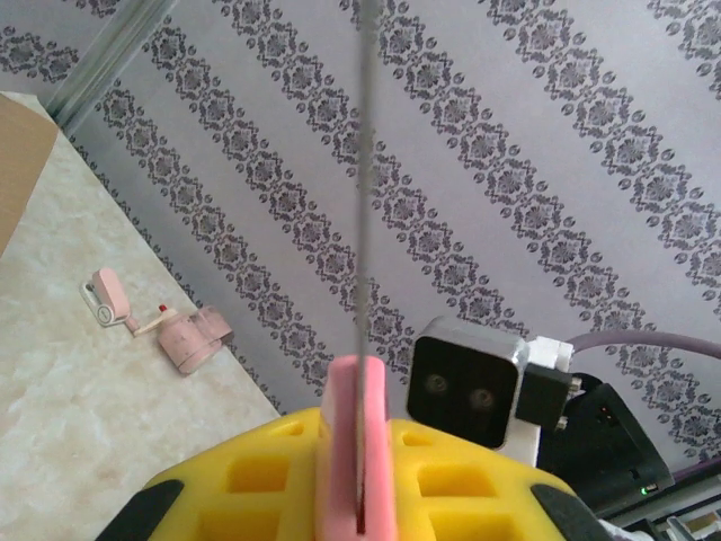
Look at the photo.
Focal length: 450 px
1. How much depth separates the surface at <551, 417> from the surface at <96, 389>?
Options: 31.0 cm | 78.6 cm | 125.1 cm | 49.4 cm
31.0 cm
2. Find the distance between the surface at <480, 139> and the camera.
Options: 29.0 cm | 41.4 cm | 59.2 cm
59.2 cm
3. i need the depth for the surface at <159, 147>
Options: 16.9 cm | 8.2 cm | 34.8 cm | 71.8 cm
71.8 cm
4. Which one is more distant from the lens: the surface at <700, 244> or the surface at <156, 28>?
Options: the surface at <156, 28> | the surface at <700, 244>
the surface at <156, 28>
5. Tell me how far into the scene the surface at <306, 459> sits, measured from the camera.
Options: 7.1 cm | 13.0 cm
7.1 cm
